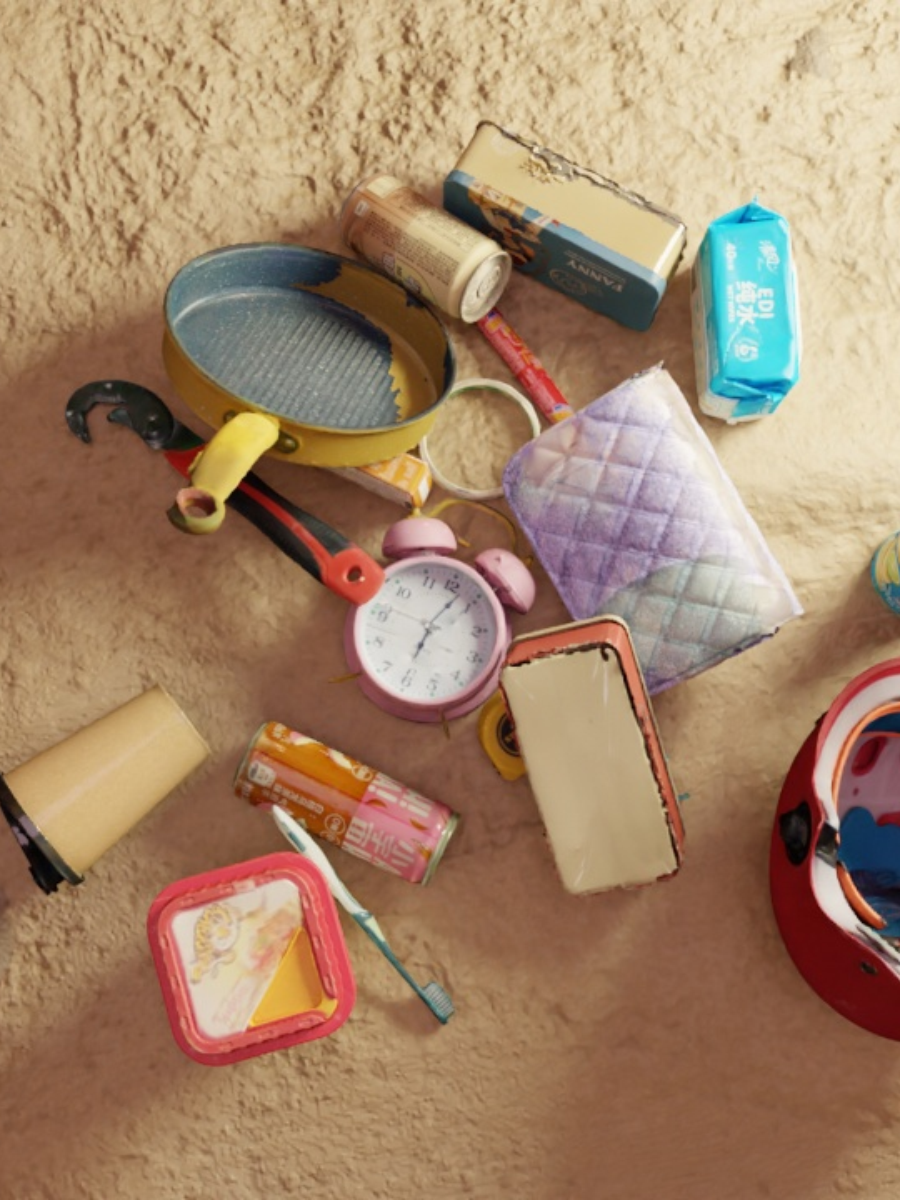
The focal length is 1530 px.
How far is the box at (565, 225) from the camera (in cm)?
105.9
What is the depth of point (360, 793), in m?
0.998
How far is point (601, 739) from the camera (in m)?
0.949
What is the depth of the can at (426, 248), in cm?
106.3
